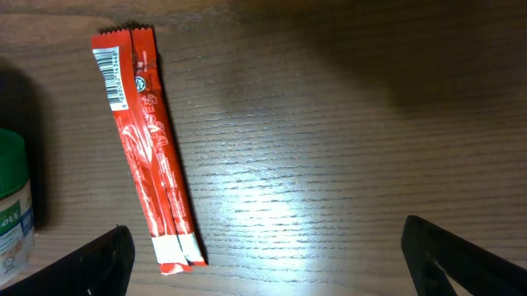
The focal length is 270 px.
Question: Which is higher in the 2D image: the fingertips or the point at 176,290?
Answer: The fingertips.

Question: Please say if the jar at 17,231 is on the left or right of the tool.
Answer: Left.

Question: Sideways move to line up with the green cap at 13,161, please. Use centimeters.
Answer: Left: 14.2 centimeters.

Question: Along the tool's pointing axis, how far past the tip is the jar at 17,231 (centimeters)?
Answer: Around 5.1 centimeters.

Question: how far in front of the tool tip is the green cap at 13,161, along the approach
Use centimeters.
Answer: Around 6.1 centimeters.

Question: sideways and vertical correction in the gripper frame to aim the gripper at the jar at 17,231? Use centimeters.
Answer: Left: 14.6 centimeters / down: 4.1 centimeters.

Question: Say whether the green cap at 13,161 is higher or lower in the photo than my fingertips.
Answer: Higher.

